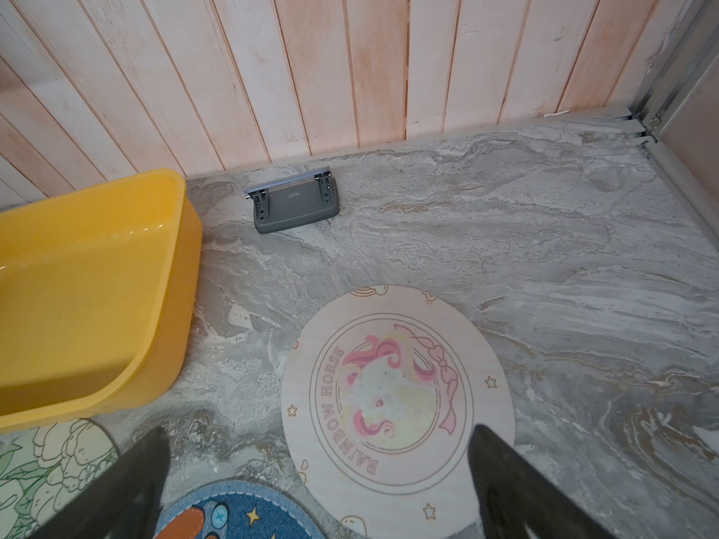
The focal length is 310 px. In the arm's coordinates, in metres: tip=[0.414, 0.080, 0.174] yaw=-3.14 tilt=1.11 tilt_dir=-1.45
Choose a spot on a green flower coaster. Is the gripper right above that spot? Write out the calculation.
Green flower coaster: pixel (33, 478)
Going straight down, the gripper lands at: (375, 482)
Error right in the picture ≈ -0.312 m
Error up in the picture ≈ 0.002 m
Picture right, in the arm's axes = (cos(yaw), sin(yaw)) = (cos(-3.14), sin(-3.14)) = (-1.000, -0.002)
Picture up, in the arm's axes = (-sin(yaw), cos(yaw)) = (0.002, -1.000)
Move = error right × picture right + error up × picture up = -0.312 × (-1.000, -0.002) + 0.002 × (0.002, -1.000) = (0.312, -0.001) m
Target = tip + move = (0.414, 0.080) + (0.312, -0.001) = (0.726, 0.079) m
Distance to move = √(0.312² + (-0.001)²) = 0.312 m
Lined up (within 0.02 m)? 0.312 ≥ 0.02, so no
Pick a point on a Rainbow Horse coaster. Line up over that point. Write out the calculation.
Rainbow Horse coaster: pixel (399, 403)
Going straight down, the gripper lands at: (375, 482)
Error right in the picture ≈ 0.024 m
Error up in the picture ≈ 0.050 m
Picture right, in the arm's axes = (cos(yaw), sin(yaw)) = (cos(-3.14), sin(-3.14)) = (-1.000, -0.002)
Picture up, in the arm's axes = (-sin(yaw), cos(yaw)) = (0.002, -1.000)
Move = error right × picture right + error up × picture up = 0.024 × (-1.000, -0.002) + 0.050 × (0.002, -1.000) = (-0.024, -0.050) m
Target = tip + move = (0.414, 0.080) + (-0.024, -0.050) = (0.390, 0.030) m
Distance to move = √((-0.024)² + (-0.050)²) = 0.055 m
Lined up before the move (within 0.02 m)? 0.055 ≥ 0.02, so no
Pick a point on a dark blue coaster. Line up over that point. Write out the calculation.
Dark blue coaster: pixel (233, 516)
Going straight down, the gripper lands at: (375, 482)
Error right in the picture ≈ -0.108 m
Error up in the picture ≈ -0.020 m
Picture right, in the arm's axes = (cos(yaw), sin(yaw)) = (cos(-3.14), sin(-3.14)) = (-1.000, -0.002)
Picture up, in the arm's axes = (-sin(yaw), cos(yaw)) = (0.002, -1.000)
Move = error right × picture right + error up × picture up = -0.108 × (-1.000, -0.002) + (-0.020) × (0.002, -1.000) = (0.108, 0.020) m
Target = tip + move = (0.414, 0.080) + (0.108, 0.020) = (0.522, 0.100) m
Distance to move = √(0.108² + 0.020²) = 0.110 m
Lined up before the move (within 0.02 m)? 0.110 ≥ 0.02, so no
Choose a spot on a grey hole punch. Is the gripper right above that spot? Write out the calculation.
Grey hole punch: pixel (295, 205)
Going straight down, the gripper lands at: (375, 482)
Error right in the picture ≈ -0.071 m
Error up in the picture ≈ 0.258 m
Picture right, in the arm's axes = (cos(yaw), sin(yaw)) = (cos(-3.14), sin(-3.14)) = (-1.000, -0.002)
Picture up, in the arm's axes = (-sin(yaw), cos(yaw)) = (0.002, -1.000)
Move = error right × picture right + error up × picture up = -0.071 × (-1.000, -0.002) + 0.258 × (0.002, -1.000) = (0.072, -0.258) m
Target = tip + move = (0.414, 0.080) + (0.072, -0.258) = (0.486, -0.178) m
Distance to move = √(0.072² + (-0.258)²) = 0.268 m
Lined up (within 0.02 m)? 0.268 ≥ 0.02, so no
